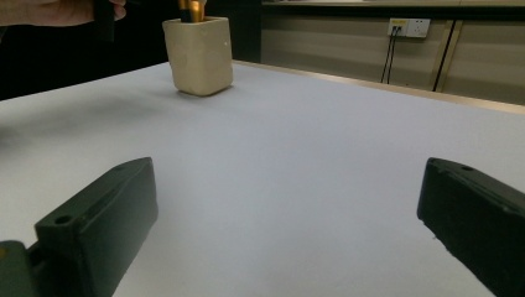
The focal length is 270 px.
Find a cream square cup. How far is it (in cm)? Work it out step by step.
Pixel: (197, 40)
Opposite edges: (195, 22), (200, 96)
Apparent size = sqrt((200 - 195)^2 + (96 - 22)^2) = 74 px
True size: about 10.6 cm
Depth = focal length * true size / apparent size = 270 * 10.6 / 74 = 38.7 cm
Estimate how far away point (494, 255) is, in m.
0.066
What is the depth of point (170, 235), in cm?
19.0
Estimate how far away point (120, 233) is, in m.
0.068
